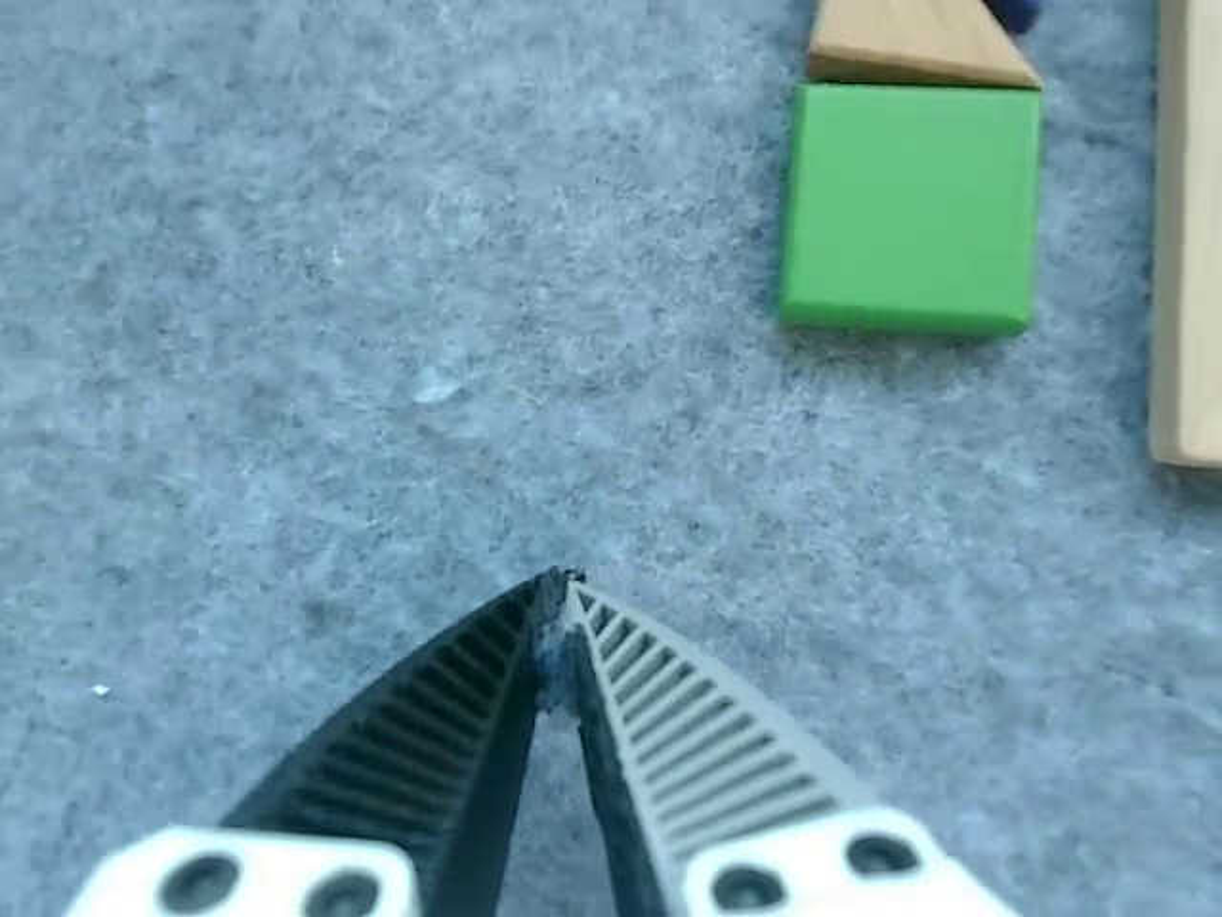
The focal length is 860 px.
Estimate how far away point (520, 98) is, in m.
0.141
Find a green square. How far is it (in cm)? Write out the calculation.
Position in the image: (913, 180)
Edges: (790, 202), (1036, 214)
Size in the image = √((1036 − 790)² + (214 − 202)²) = 246 px
Real size ≈ 3.4 cm
Depth = focal length × real size ÷ size in the image = 860 × 3.4 ÷ 246 = 11.9 cm
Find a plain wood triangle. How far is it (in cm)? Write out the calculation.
Position in the image: (927, 42)
Edges: (813, 37), (1013, 45)
Size in the image = √((1013 − 813)² + (45 − 37)²) = 200 px
Real size ≈ 2.8 cm
Depth = focal length × real size ÷ size in the image = 860 × 2.8 ÷ 200 = 12.0 cm
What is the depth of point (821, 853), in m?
0.073
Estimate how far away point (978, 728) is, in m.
0.124
